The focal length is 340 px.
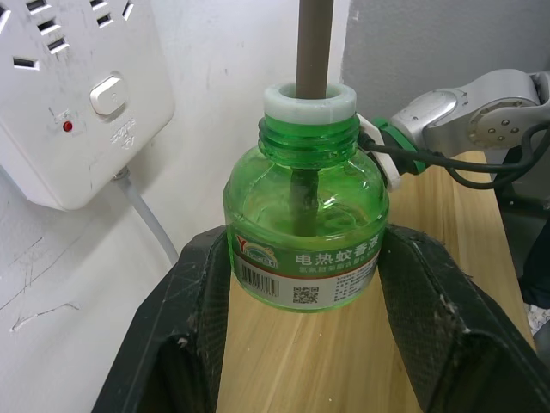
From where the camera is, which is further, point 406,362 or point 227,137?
point 227,137

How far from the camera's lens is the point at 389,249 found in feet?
0.29

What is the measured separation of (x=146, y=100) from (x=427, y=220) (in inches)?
13.72

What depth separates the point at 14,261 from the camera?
143 millimetres

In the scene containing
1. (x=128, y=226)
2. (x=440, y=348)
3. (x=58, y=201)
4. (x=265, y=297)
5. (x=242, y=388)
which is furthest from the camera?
(x=242, y=388)

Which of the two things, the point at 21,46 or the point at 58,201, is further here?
the point at 58,201

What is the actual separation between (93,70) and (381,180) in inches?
4.26

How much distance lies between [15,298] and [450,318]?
6.74 inches

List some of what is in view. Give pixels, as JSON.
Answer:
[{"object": "green liquid bottle", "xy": [305, 228]}]

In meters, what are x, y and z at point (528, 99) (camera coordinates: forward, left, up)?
(0.247, -0.191, 0.075)

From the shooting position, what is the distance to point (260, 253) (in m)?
0.08

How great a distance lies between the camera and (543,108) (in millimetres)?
247

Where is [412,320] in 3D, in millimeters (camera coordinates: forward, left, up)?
(73, -31, -26)

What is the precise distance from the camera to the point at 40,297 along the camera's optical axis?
0.16 m

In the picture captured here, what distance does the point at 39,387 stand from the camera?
0.17 m

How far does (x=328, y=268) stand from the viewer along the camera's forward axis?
0.267 ft

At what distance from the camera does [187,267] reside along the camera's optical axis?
0.240 feet

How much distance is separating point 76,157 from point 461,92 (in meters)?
0.30
